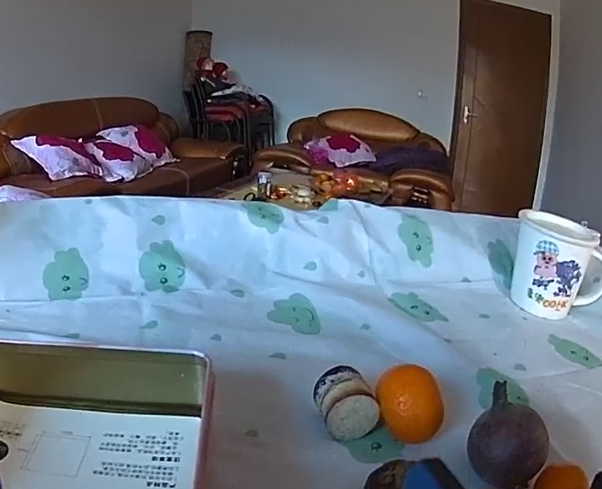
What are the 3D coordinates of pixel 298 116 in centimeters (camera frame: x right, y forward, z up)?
(1.0, 457.4, 122.8)

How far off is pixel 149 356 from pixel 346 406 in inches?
4.45

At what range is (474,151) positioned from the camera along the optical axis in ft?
14.045

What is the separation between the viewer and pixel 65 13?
9.585 feet

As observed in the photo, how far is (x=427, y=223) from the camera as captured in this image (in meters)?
0.561

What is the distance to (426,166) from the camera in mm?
3764

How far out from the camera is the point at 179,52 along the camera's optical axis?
445.1 centimetres

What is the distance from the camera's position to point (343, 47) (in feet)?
14.156

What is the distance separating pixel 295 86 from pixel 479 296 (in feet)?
14.076

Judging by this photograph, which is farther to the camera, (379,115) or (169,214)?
(379,115)

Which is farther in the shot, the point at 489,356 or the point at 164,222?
the point at 164,222

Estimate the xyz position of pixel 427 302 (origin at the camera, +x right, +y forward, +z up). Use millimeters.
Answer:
(128, 474, -54)

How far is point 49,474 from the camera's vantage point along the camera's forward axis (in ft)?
0.660

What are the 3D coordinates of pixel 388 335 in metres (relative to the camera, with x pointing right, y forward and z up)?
(0.073, 0.392, -0.072)

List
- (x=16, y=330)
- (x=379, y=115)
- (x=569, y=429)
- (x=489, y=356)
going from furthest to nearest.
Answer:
(x=379, y=115), (x=489, y=356), (x=16, y=330), (x=569, y=429)

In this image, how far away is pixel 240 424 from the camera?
0.268 meters

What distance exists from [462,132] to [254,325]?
170.32 inches

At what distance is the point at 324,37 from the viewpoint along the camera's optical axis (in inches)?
170.50

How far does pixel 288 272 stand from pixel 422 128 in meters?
4.158

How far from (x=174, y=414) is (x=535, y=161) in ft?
15.118

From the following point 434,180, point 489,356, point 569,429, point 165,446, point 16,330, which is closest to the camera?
point 165,446

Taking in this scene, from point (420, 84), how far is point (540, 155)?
1.267m
